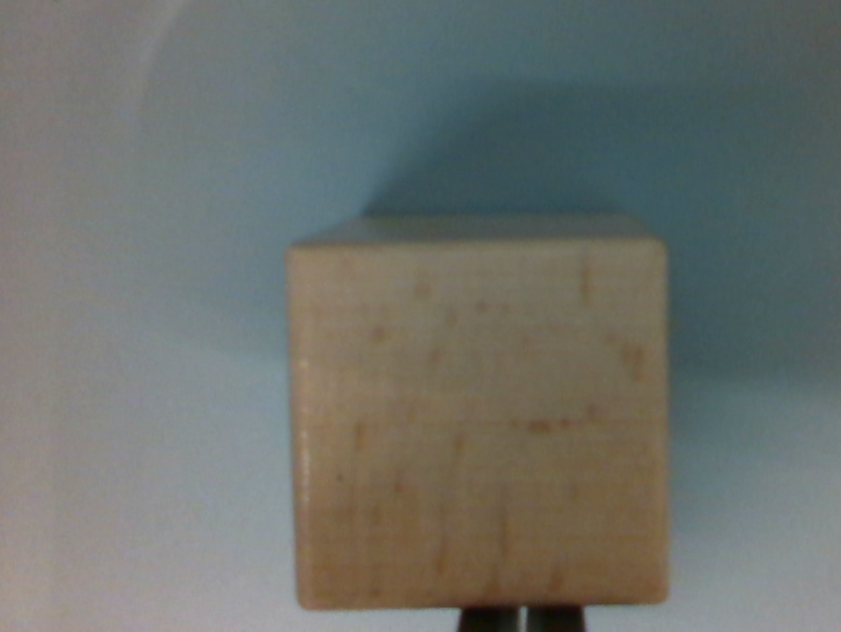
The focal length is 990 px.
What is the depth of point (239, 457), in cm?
16.2
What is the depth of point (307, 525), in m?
0.113
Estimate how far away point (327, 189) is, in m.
0.156
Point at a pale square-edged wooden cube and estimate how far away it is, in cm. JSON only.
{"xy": [481, 356], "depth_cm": 11.1}
